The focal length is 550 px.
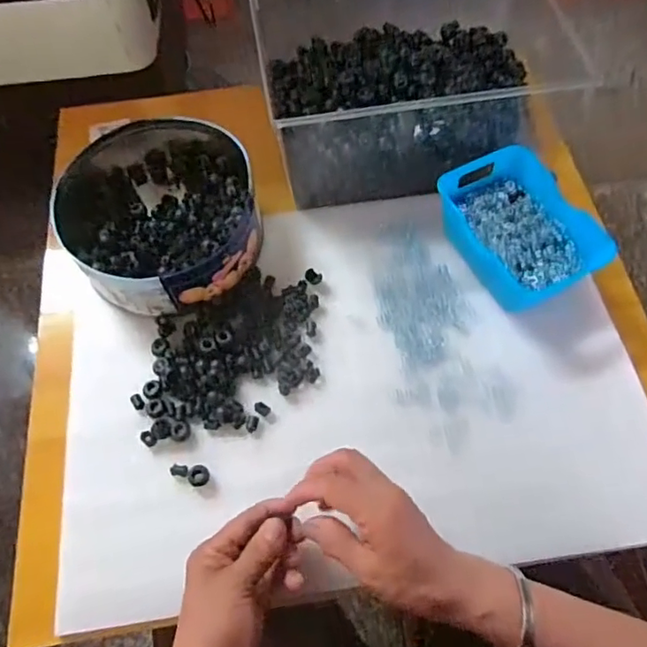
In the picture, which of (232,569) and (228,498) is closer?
(232,569)

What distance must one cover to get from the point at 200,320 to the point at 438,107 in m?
0.309

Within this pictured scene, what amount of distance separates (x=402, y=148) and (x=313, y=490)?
338mm

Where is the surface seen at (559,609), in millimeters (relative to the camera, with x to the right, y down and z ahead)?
(160, 194, 373)

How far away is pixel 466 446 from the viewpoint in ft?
1.580

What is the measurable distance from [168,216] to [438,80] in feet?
1.021

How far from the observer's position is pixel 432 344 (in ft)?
1.696

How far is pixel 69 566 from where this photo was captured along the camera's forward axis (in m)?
0.442

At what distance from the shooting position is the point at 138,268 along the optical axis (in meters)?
0.517

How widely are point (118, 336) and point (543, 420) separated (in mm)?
402

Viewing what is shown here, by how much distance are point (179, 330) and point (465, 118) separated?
1.141ft

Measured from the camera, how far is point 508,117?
0.565m

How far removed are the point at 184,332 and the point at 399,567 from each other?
28.7cm

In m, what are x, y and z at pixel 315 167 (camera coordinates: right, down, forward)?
(-0.009, -0.159, 0.560)

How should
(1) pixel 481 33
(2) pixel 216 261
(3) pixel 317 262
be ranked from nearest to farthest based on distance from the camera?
(2) pixel 216 261 → (3) pixel 317 262 → (1) pixel 481 33

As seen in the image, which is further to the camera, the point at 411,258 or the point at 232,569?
the point at 411,258

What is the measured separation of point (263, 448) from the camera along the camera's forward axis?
0.483 m

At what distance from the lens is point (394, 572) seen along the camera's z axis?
0.362m

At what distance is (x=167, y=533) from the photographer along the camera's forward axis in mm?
451

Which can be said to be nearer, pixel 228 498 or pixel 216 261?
pixel 228 498

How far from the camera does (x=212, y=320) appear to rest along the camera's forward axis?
1.733ft

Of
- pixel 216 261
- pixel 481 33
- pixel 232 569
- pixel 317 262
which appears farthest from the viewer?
pixel 481 33

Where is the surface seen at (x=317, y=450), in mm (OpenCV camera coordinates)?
(-5, 112, 486)
